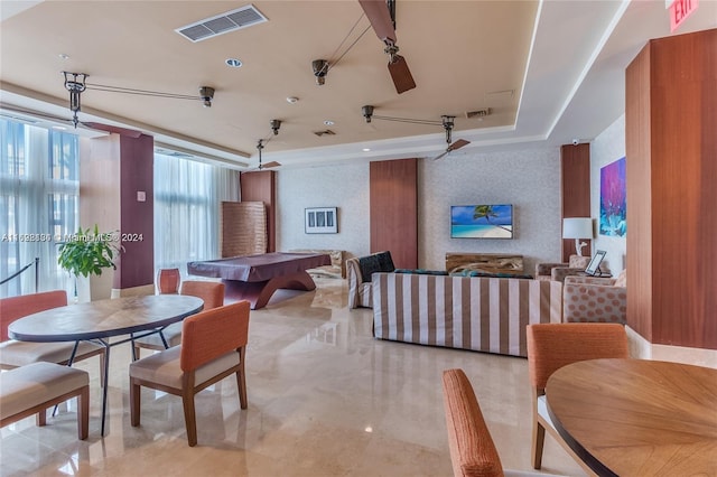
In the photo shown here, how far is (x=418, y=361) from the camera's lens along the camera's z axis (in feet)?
11.0

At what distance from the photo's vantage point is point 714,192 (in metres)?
2.32

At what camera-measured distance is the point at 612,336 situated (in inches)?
68.3

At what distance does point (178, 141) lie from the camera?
6.26 metres

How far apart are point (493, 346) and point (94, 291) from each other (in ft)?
19.4

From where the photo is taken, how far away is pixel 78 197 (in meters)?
5.70

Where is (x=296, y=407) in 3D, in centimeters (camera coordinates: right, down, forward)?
(-46, 123, 252)

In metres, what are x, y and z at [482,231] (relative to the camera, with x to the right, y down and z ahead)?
(2.56, -0.15, 7.12)

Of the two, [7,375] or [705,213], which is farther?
[705,213]

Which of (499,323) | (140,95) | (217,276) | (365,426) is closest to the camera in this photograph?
(365,426)

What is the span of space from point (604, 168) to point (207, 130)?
6351 millimetres

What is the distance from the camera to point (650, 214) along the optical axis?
8.13 feet

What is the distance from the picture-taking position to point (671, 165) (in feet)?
7.96

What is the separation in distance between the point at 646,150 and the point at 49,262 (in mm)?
7439

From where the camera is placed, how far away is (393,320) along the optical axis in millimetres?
3873

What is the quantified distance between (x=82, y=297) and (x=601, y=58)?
293 inches

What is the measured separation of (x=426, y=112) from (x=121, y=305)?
438 centimetres

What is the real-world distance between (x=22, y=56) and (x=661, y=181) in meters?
5.63

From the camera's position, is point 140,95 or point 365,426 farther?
point 140,95

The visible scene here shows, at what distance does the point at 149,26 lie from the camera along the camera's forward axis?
9.29 ft

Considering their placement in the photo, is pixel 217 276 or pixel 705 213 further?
pixel 217 276

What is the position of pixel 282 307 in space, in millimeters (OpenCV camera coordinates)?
(-1217, 1109, 5531)

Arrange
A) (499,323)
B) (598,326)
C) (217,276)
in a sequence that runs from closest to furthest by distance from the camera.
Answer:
(598,326) → (499,323) → (217,276)
